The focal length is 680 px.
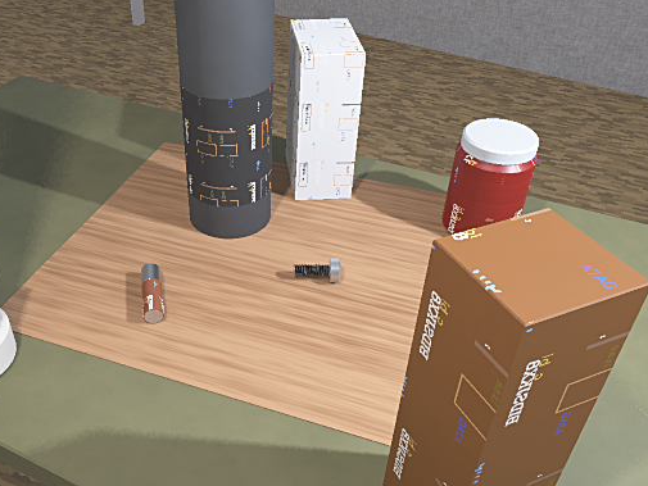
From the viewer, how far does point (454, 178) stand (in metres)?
0.69

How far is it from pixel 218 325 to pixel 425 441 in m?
0.25

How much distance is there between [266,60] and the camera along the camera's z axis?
1.980 ft

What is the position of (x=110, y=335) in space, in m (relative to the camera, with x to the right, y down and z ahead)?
(-0.186, 0.080, 0.570)

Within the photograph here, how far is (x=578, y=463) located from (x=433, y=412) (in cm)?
18.8

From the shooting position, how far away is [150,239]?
2.245 ft

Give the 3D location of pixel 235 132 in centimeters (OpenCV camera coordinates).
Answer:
(-8.2, -10.2, 62.1)

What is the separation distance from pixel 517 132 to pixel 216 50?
0.30m

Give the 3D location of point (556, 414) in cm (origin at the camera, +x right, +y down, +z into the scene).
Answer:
(11.7, 8.8, 35.9)

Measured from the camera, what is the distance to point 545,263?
0.33 metres

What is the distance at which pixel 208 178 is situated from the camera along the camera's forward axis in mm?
652

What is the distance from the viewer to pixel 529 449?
369mm

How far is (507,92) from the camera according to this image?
282.0 centimetres

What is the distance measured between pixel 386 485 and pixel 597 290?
21.5cm

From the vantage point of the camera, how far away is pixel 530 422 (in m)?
0.35

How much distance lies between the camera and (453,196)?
696 mm
